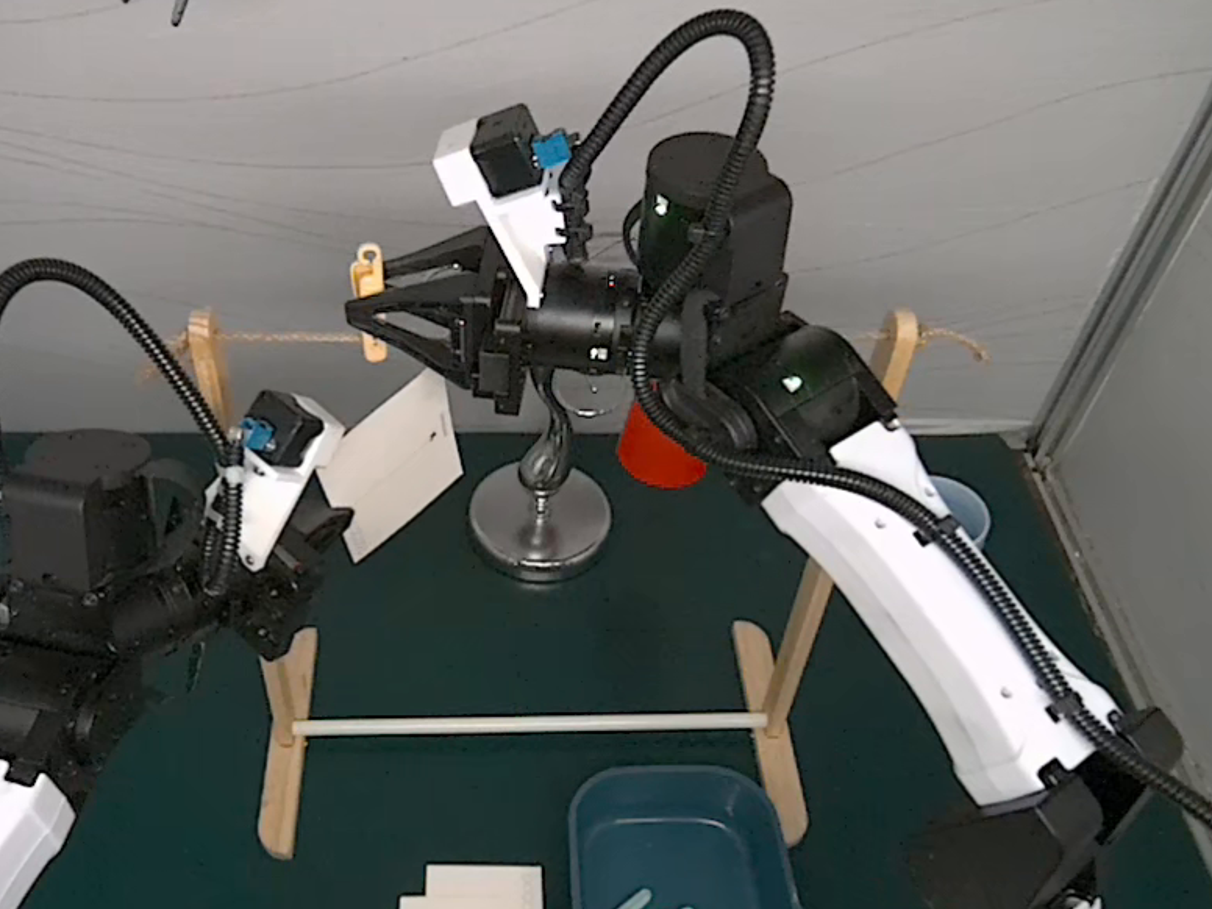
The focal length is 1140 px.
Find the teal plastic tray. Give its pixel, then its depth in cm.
(708, 841), 94.1 cm
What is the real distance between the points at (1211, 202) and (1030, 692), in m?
0.751
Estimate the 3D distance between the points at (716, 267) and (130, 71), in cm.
62.0
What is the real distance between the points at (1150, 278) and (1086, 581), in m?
0.302
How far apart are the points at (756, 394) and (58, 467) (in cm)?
32.7
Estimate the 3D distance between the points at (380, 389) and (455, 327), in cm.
8.1
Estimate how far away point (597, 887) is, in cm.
92.0
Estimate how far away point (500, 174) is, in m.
0.546
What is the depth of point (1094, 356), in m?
1.170
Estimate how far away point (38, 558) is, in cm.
52.0
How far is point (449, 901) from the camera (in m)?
0.910
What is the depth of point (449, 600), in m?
0.689
